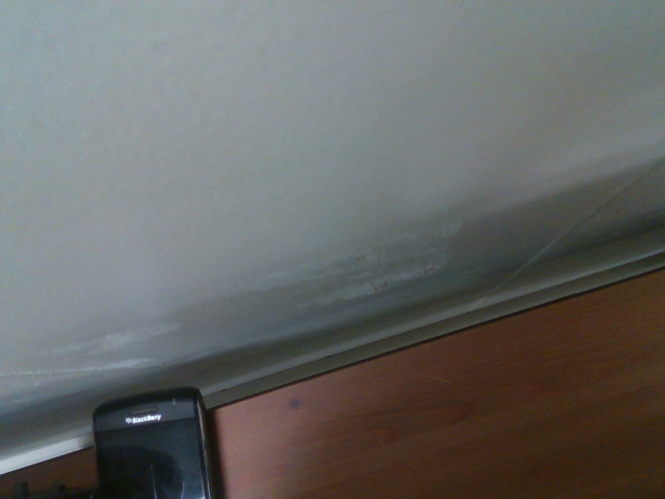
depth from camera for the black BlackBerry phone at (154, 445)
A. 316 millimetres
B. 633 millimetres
A
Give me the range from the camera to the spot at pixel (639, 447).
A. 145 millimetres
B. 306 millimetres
B
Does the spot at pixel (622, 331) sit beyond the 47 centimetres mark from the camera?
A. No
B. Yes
A
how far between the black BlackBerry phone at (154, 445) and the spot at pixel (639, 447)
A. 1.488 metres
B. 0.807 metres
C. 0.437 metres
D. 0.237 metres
D
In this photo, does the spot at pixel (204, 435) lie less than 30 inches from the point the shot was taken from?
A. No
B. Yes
B
